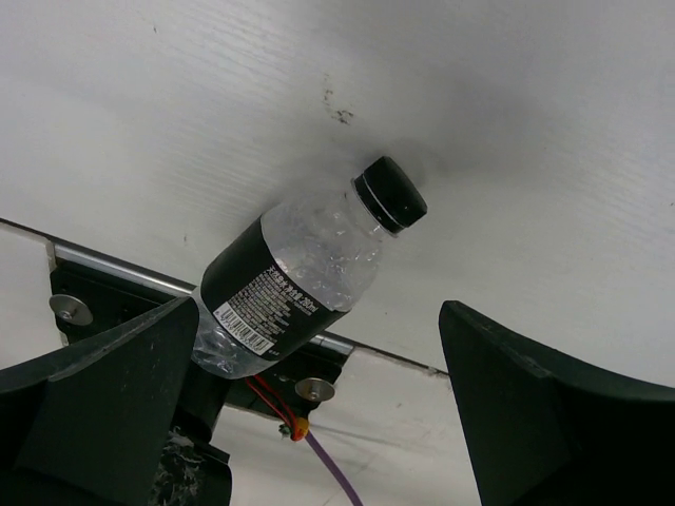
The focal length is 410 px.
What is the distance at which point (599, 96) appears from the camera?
160 millimetres

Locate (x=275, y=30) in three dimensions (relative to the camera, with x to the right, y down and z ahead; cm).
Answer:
(-2.2, -9.0, 16.0)

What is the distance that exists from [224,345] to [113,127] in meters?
0.117

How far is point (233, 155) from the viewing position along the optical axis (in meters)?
0.198

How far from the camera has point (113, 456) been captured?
94 millimetres

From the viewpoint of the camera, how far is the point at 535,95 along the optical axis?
0.163 metres

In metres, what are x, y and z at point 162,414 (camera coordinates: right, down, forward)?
(-0.050, 0.046, 0.121)

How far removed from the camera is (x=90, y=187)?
0.721 ft

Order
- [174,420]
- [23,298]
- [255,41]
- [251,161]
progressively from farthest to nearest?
[23,298]
[174,420]
[251,161]
[255,41]

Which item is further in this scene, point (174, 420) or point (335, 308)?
point (174, 420)

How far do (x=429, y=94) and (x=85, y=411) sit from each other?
15.9 centimetres

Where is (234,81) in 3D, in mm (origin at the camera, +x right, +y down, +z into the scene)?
(-42, -76, 175)

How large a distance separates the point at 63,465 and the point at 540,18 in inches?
7.52

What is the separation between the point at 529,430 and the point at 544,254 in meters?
0.152

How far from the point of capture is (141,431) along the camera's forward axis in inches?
4.23

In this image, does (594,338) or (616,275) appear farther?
(594,338)

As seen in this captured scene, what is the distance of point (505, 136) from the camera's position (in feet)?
0.575

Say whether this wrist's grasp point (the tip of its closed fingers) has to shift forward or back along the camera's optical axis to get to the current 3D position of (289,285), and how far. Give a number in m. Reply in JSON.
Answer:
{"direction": "forward", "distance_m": 0.024}

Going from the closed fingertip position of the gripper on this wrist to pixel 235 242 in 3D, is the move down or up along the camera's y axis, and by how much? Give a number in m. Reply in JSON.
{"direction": "up", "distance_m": 0.025}

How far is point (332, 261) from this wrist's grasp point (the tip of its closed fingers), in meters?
0.036

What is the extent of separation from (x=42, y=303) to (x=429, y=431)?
0.306m

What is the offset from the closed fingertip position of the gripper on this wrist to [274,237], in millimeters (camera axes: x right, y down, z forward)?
(-19, -26, 26)

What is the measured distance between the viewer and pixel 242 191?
0.689 ft

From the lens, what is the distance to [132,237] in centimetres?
23.9

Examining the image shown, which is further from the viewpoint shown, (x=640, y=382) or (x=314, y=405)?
(x=314, y=405)

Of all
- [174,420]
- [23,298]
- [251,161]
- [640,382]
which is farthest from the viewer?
[23,298]

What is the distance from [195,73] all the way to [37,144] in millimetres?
99
